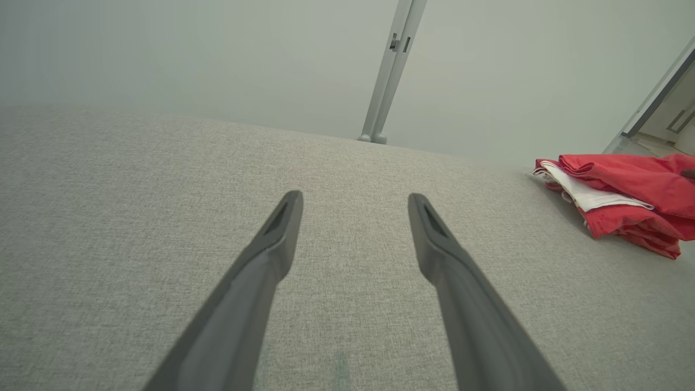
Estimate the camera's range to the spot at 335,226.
The depth is 231mm.
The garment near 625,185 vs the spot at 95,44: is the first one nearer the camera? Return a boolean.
True
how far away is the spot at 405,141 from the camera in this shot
Somewhere near 783mm.
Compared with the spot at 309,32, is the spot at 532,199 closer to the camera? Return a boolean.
True
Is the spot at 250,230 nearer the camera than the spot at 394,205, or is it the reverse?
The spot at 250,230 sits closer.
